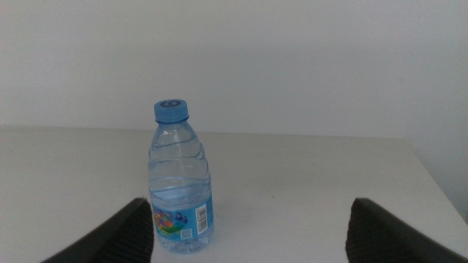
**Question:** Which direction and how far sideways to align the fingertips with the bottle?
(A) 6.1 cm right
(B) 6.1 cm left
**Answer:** (B)

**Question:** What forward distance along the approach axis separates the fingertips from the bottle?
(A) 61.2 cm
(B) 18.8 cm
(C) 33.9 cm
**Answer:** (B)

